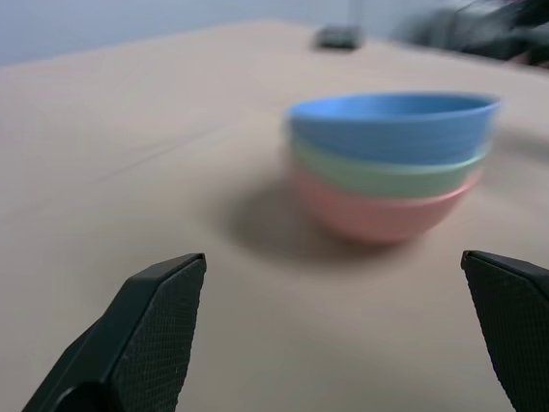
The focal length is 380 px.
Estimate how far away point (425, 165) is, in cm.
21.4
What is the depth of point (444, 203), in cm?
23.4
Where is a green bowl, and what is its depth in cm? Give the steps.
Position in the image: (369, 179)
Opposite edges: (303, 165), (469, 173)
Size in the image = √((469 - 303)² + (173 - 165)²) = 166 px
True size ≈ 10.1 cm
Depth = focal length × true size / size in the image = 380 × 10.1 / 166 = 23.1 cm
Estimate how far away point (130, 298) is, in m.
0.070
